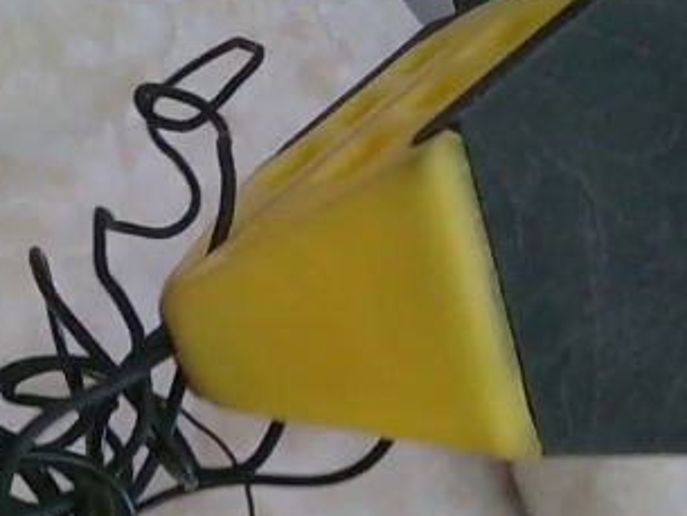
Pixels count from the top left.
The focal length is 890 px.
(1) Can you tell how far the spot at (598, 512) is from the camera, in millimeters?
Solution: about 360mm
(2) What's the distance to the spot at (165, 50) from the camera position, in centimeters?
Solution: about 36.9cm
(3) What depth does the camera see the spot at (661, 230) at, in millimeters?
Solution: about 98mm
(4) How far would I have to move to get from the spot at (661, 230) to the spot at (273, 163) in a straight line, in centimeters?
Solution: about 5.2cm
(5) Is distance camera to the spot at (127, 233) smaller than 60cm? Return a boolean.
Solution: true
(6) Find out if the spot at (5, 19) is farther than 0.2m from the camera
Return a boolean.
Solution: true
